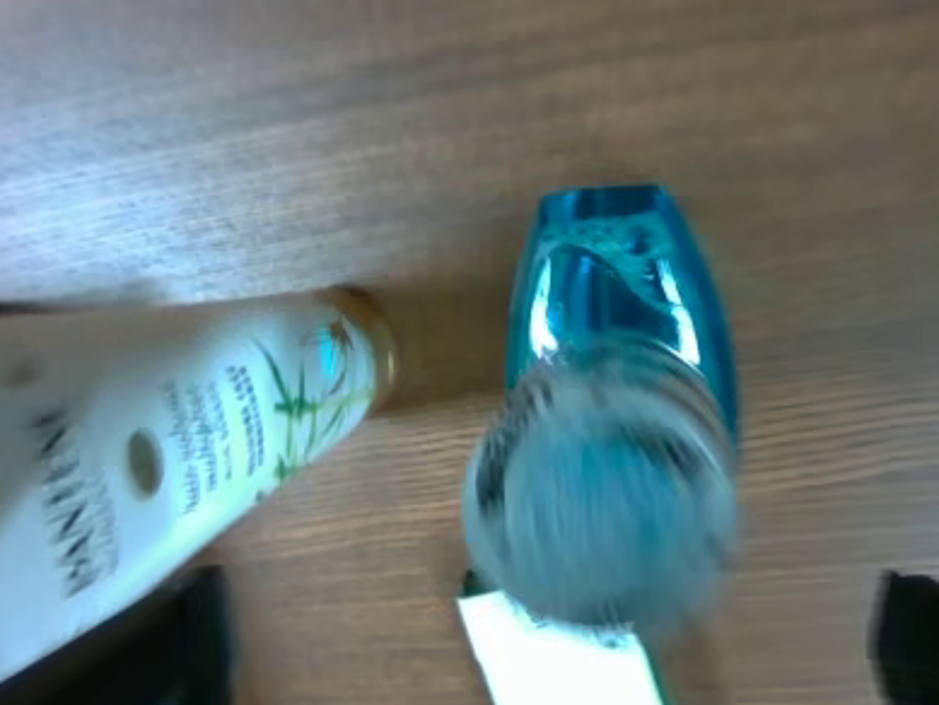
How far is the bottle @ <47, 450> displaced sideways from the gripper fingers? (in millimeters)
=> left: 86
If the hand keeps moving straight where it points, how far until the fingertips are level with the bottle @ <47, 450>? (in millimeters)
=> 33
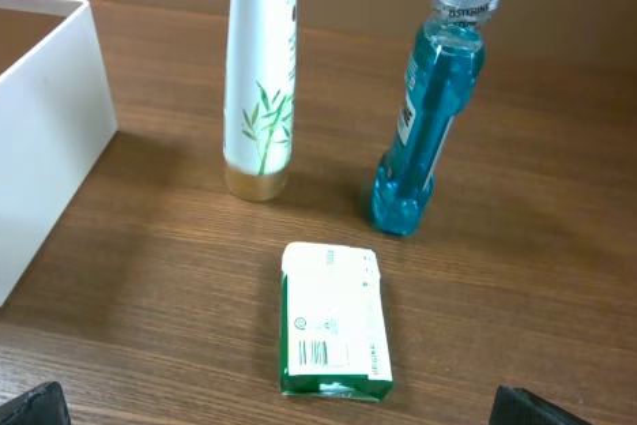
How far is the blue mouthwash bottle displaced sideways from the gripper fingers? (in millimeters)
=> right: 80
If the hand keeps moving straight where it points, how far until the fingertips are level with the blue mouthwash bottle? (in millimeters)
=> 176
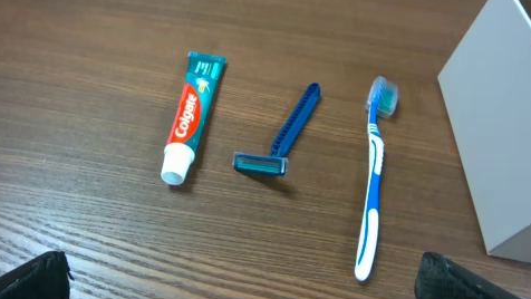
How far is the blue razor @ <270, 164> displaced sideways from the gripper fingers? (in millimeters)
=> right: 18
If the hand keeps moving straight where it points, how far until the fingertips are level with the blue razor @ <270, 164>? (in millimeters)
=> 153
